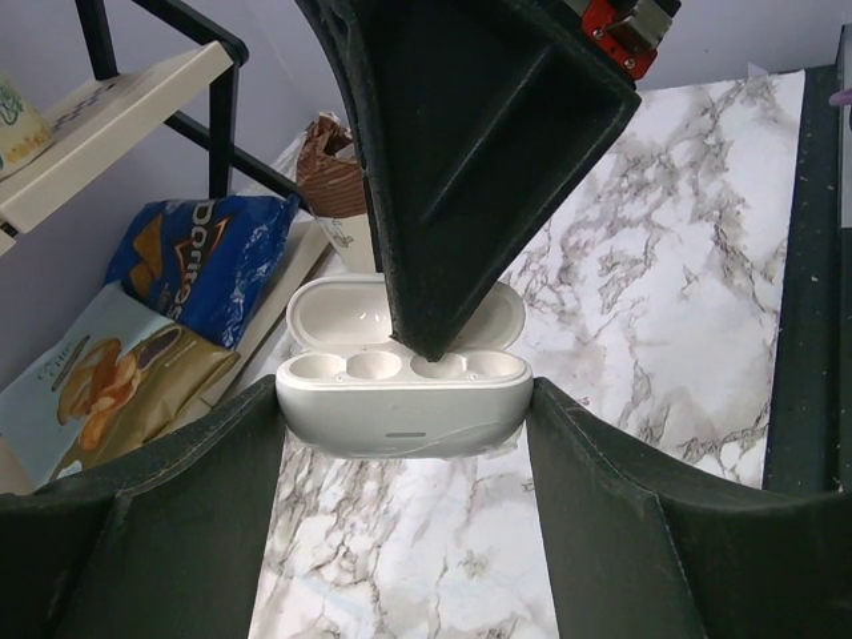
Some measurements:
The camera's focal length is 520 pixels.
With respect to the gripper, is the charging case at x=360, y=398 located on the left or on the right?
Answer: Left
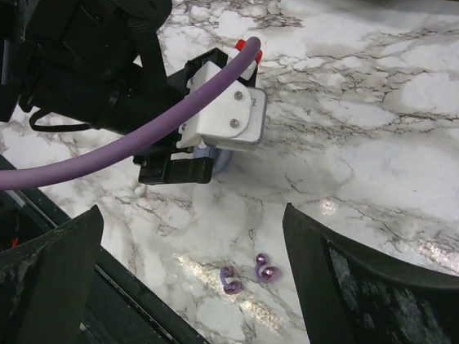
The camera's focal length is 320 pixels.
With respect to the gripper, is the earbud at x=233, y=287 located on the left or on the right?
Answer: Right
